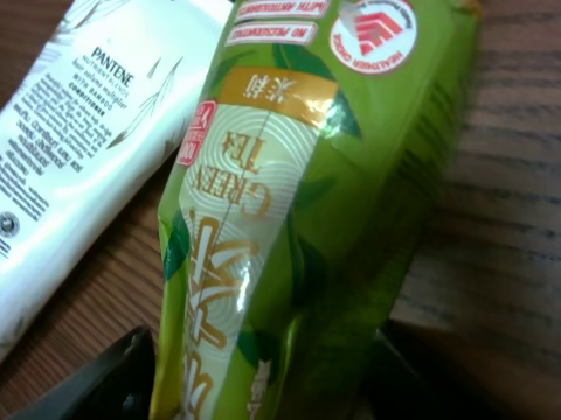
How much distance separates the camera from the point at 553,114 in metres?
0.09

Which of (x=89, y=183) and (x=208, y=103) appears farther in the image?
(x=89, y=183)

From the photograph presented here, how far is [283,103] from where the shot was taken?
0.07 metres

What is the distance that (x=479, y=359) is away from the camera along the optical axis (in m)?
0.09

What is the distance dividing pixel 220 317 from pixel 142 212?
90 millimetres

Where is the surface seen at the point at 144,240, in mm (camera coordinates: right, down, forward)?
(-52, 12, 142)

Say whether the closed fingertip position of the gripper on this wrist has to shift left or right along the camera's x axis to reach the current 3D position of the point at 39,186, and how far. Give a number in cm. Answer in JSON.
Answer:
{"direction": "left", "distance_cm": 7.4}

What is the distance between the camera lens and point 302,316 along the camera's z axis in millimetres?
69

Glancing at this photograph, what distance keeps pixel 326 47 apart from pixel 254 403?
0.215 feet

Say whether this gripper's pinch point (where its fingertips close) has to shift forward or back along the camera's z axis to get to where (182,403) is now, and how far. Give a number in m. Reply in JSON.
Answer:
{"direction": "back", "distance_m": 0.022}

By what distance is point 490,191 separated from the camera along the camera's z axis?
0.315 ft

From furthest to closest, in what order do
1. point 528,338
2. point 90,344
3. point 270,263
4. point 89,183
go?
point 90,344 > point 89,183 > point 528,338 > point 270,263

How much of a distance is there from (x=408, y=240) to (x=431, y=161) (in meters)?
0.02

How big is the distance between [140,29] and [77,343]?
12.4cm

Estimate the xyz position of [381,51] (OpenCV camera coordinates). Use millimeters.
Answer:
(18, -28, 67)

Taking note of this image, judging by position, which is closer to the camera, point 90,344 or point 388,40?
point 388,40

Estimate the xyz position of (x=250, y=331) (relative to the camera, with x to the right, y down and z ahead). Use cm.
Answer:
(-0.5, 2.1, 6.6)

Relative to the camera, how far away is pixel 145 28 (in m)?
0.12

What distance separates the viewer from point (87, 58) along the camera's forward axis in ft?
0.41

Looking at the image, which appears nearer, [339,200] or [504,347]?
[339,200]

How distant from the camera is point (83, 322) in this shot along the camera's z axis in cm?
15.2

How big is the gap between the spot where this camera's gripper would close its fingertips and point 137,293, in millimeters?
68

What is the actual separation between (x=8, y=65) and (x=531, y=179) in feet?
0.81

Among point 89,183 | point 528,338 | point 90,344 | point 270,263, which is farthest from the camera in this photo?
point 90,344

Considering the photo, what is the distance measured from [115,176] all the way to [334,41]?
0.280 ft

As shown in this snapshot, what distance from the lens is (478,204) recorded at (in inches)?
3.81

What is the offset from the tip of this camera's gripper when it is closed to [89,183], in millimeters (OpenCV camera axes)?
(-57, -43, 26)
